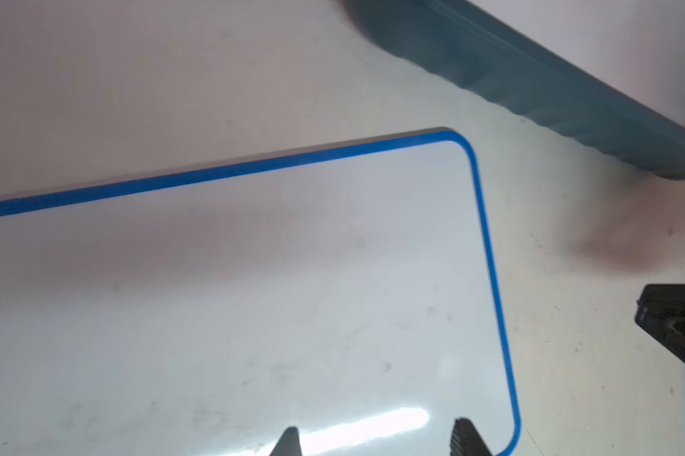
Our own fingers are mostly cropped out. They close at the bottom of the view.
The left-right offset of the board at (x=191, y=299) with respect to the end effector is three inches left.
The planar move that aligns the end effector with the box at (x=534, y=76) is four inches right and three inches up.
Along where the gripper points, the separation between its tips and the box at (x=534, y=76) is five inches.
